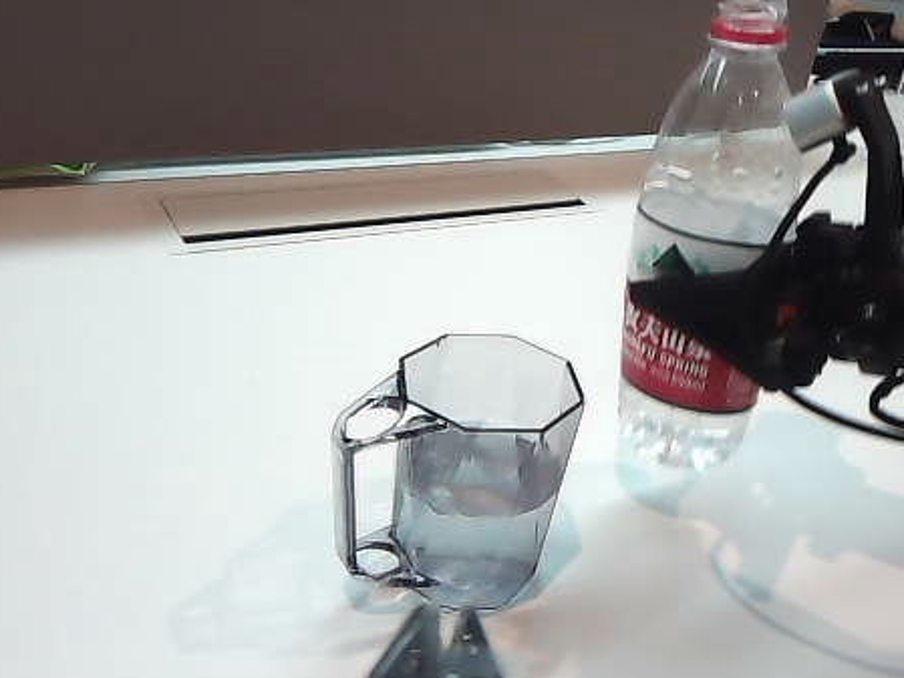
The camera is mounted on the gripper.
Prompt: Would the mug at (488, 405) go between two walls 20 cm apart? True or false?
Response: true

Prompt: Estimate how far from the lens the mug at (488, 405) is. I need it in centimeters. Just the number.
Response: 42.2

